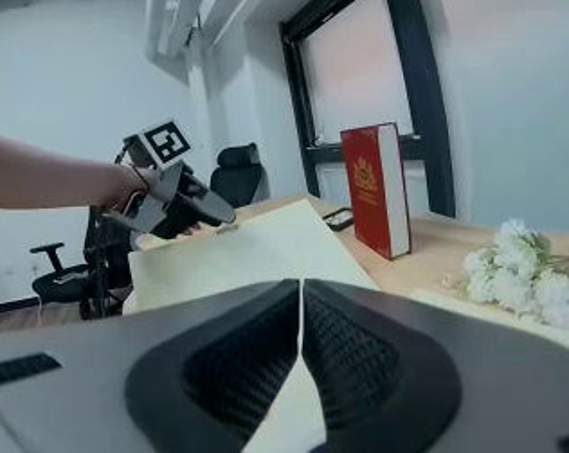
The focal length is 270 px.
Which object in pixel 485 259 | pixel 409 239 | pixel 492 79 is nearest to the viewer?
pixel 485 259

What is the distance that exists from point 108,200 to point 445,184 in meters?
1.051

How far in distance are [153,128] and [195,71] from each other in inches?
74.73

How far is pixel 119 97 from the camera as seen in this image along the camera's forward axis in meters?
1.966

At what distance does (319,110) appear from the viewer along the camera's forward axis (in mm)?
1541

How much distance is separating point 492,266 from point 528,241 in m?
0.061

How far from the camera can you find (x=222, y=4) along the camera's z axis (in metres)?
1.367

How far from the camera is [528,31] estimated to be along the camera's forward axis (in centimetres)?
50.7

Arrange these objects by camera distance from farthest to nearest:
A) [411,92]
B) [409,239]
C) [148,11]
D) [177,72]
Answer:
[177,72]
[148,11]
[411,92]
[409,239]

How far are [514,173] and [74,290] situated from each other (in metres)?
2.178

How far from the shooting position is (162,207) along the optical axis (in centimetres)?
37.2

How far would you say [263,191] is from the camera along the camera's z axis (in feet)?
5.623

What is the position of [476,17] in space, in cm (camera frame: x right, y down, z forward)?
(67.1, -67.2, 61.6)

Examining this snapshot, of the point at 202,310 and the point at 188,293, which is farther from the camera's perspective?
the point at 188,293

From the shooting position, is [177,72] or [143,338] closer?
[143,338]

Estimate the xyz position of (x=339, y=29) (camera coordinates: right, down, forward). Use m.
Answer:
(0.285, -1.001, 1.136)

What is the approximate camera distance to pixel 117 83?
6.322 feet

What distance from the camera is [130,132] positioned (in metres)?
2.078

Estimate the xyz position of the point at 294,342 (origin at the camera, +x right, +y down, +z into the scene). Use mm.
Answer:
(4, 49, 116)

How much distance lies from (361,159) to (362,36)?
3.003 ft

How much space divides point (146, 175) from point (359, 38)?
1.214 m

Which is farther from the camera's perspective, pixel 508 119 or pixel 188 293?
pixel 508 119

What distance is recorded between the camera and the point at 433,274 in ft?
1.502
